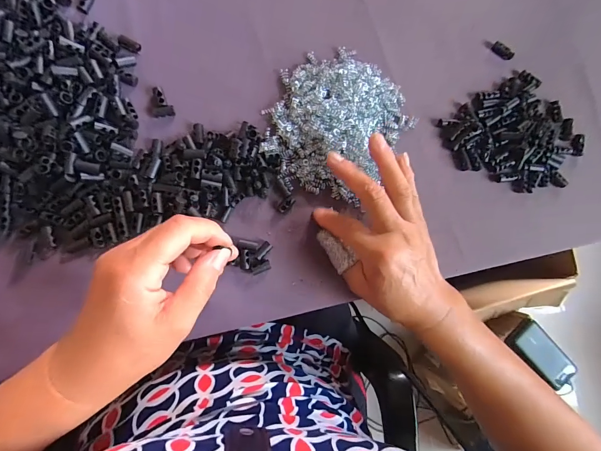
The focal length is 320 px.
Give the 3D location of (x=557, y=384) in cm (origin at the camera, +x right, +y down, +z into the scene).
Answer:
(57.4, 35.5, 72.0)

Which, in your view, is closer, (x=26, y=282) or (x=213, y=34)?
(x=26, y=282)

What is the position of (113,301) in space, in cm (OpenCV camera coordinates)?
(-10.4, 4.2, 18.0)

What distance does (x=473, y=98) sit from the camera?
1.149 feet

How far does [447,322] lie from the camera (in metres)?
0.275

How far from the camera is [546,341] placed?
71.1 centimetres

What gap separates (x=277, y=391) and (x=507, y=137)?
1.139 ft

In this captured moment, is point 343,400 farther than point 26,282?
Yes

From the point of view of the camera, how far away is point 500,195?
13.67 inches

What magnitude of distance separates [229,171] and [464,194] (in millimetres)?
246

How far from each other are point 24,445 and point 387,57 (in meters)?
0.429

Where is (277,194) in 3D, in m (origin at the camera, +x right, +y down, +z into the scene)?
(-0.022, -0.030, 0.308)

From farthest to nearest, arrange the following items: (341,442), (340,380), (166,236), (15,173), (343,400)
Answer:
(340,380), (343,400), (15,173), (341,442), (166,236)

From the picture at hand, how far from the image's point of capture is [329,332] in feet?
1.378

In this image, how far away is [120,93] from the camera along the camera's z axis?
0.289 metres

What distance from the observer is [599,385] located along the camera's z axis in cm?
136.1

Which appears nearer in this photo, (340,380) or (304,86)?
(304,86)

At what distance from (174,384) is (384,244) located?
0.721ft

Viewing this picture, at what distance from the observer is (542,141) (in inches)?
14.07

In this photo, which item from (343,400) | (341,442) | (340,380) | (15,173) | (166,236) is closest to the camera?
(166,236)

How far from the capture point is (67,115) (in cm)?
27.1

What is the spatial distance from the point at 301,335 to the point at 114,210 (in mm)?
253

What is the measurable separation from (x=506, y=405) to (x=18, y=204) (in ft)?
1.468
